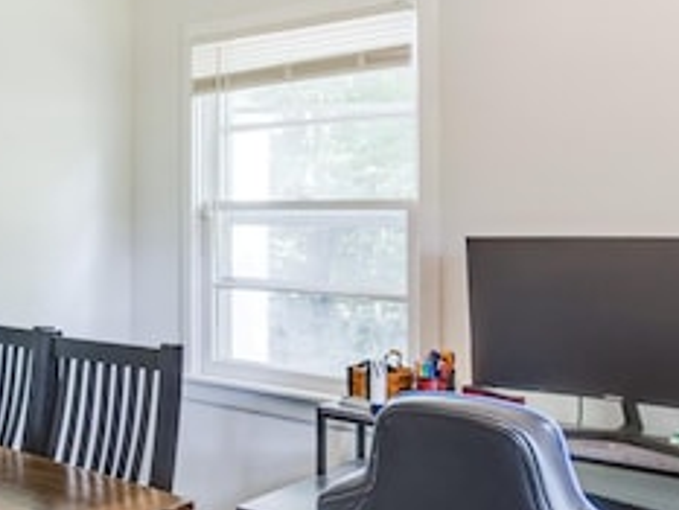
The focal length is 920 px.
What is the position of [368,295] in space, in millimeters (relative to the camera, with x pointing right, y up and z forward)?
(70, -120, 2867)

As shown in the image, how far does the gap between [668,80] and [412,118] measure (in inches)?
27.1

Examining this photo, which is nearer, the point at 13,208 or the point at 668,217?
the point at 668,217

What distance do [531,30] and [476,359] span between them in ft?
2.88

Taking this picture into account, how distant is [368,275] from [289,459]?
626mm

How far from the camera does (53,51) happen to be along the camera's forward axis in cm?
301

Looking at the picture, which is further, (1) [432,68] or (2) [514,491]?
(1) [432,68]

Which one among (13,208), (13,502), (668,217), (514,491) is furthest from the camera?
(13,208)

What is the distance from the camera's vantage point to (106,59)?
3234 mm

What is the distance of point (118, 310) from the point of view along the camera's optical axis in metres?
3.30

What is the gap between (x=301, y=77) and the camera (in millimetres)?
2970

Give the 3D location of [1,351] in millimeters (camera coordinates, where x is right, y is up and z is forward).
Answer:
(-929, -269, 2413)

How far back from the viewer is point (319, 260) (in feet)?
9.87

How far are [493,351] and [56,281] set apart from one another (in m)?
1.48

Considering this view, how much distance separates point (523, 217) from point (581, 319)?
0.39 meters

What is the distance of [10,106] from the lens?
2854 mm

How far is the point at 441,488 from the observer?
139 cm

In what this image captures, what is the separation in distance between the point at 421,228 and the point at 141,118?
1199 millimetres

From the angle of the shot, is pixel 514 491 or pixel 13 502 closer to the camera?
pixel 514 491

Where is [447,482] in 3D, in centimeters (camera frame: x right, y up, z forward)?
(14, -32, 138)

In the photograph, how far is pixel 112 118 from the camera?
326 cm

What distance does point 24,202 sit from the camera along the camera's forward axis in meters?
2.91

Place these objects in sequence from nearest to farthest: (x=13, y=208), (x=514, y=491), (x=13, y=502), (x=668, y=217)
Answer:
1. (x=514, y=491)
2. (x=13, y=502)
3. (x=668, y=217)
4. (x=13, y=208)
